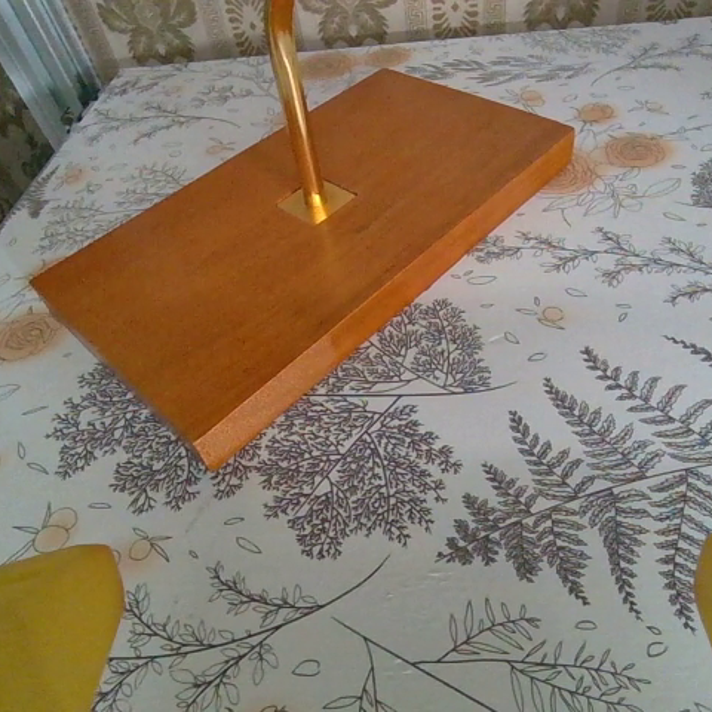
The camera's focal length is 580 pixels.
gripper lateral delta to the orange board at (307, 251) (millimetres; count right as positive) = -36
